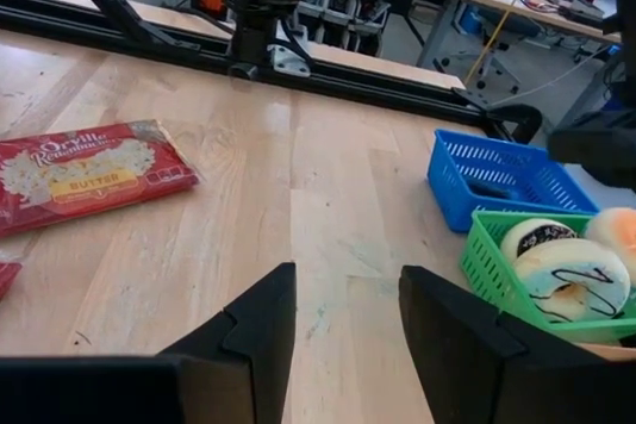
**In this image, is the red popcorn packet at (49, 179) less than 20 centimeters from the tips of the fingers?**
No.

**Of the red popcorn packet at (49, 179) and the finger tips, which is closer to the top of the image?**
The red popcorn packet at (49, 179).

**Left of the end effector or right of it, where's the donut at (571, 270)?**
right

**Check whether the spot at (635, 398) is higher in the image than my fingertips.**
No.

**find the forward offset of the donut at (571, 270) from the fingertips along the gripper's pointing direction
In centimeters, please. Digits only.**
14.6

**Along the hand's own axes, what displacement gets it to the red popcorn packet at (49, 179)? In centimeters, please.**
21.1 left; 2.4 down; 18.8 forward

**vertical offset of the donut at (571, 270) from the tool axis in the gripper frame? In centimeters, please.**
8.0 down

